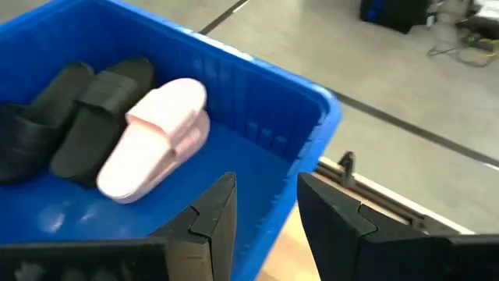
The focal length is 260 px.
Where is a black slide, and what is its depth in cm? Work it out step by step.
Pixel: (122, 84)
Opposite edges: (66, 179), (135, 58)
Span in pixels = √((135 − 66)² + (179 − 58)²) = 139 px
Real span ≈ 25.4 cm
Distance from the camera = focal length × real span / span in pixels = 260 × 25.4 / 139 = 47.5 cm
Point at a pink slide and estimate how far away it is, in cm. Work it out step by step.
Pixel: (165, 135)
Opposite edges: (98, 187), (205, 93)
Span in pixels = √((205 − 98)² + (187 − 93)²) = 142 px
Real span ≈ 24.3 cm
Distance from the camera = focal length × real span / span in pixels = 260 × 24.3 / 142 = 44.5 cm
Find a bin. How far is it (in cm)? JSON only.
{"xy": [274, 113], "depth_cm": 45.2}
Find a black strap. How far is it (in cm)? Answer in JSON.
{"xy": [106, 96], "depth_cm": 44.5}
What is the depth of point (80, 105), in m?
0.475
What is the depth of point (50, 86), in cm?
50.6
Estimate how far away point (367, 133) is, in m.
1.692
